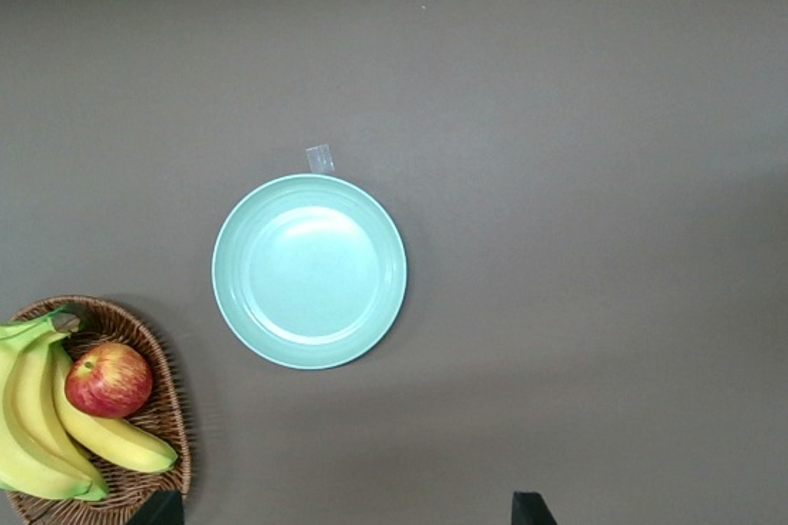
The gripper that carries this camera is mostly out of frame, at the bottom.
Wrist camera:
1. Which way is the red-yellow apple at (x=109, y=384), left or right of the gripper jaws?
To reach the red-yellow apple at (x=109, y=384), the hand has to go left.
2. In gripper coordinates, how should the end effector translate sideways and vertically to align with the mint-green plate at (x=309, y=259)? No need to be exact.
Aligning the claw with the mint-green plate at (x=309, y=259) in gripper coordinates takes 7 cm left and 6 cm up.
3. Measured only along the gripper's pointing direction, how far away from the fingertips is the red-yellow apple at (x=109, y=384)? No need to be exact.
To be level with the red-yellow apple at (x=109, y=384), the gripper must still advance 36 cm.
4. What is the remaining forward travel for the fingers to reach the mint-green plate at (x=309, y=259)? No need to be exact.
The axial distance from the jaws to the mint-green plate at (x=309, y=259) is 42 cm.
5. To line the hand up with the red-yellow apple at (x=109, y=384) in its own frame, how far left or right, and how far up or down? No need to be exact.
The sideways and vertical offset from the gripper's axis to the red-yellow apple at (x=109, y=384) is 25 cm left and 6 cm down.
